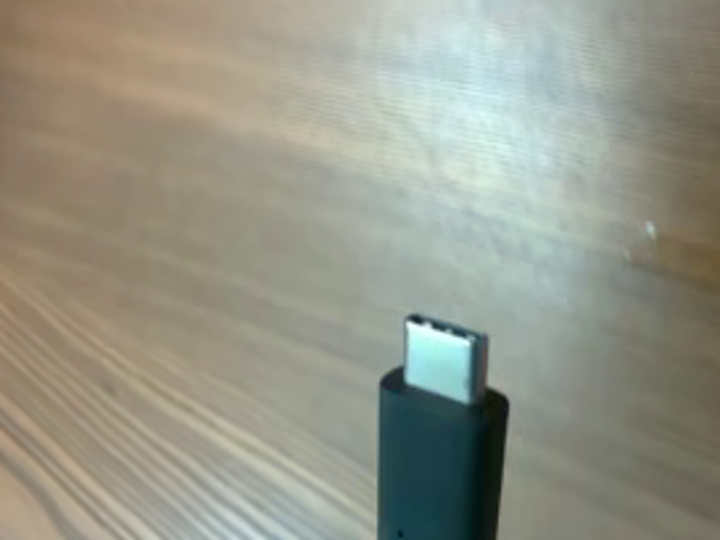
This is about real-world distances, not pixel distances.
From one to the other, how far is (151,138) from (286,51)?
0.335 ft

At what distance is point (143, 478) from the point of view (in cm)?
45.7

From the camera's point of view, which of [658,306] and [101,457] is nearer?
[658,306]

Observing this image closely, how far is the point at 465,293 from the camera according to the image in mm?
355

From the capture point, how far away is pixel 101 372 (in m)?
0.491

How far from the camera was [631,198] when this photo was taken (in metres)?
0.317

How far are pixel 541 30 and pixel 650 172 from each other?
8.1 cm

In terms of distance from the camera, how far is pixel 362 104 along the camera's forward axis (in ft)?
1.327

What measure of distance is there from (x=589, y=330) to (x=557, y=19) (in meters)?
0.129

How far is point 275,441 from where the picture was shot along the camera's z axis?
404 millimetres

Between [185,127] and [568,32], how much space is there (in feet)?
0.730

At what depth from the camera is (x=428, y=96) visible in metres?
0.383

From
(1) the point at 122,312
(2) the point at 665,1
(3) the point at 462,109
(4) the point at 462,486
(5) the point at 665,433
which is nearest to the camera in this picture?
(4) the point at 462,486

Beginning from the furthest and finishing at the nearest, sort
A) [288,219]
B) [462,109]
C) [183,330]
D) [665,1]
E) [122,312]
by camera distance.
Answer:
1. [122,312]
2. [183,330]
3. [288,219]
4. [462,109]
5. [665,1]

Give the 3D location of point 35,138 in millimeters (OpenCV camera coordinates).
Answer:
(-204, -83, 565)

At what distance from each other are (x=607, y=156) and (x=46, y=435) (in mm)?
365

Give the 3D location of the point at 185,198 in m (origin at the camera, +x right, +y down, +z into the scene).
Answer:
(-0.092, -0.037, 0.469)

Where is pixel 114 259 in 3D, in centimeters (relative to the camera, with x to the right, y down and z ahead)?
(-13.7, -0.5, 49.7)

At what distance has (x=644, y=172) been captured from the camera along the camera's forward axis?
1.036 feet

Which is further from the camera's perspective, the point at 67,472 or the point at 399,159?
the point at 67,472

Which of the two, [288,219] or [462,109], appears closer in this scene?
[462,109]

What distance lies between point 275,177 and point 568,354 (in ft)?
0.592

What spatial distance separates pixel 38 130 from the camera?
0.565 meters
